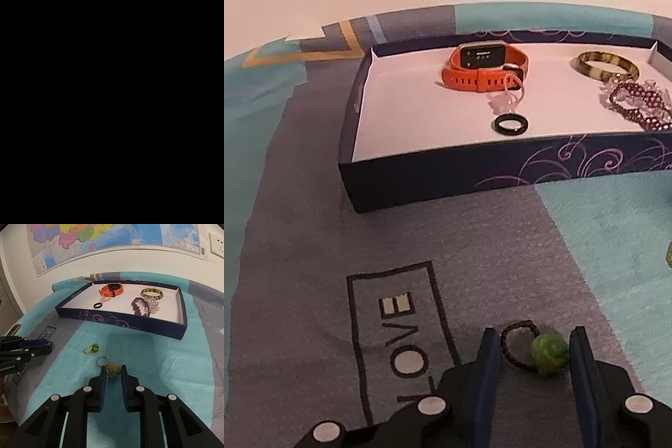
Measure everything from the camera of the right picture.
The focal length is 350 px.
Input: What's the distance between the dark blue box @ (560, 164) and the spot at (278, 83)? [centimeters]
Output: Approx. 33.3 cm
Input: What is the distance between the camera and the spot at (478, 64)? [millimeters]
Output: Approx. 290 mm
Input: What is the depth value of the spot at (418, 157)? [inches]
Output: Approx. 6.5 in
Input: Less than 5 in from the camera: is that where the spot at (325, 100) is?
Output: No
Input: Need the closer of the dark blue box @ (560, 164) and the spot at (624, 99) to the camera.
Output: The dark blue box @ (560, 164)
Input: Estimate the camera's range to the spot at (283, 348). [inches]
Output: Approx. 5.3 in
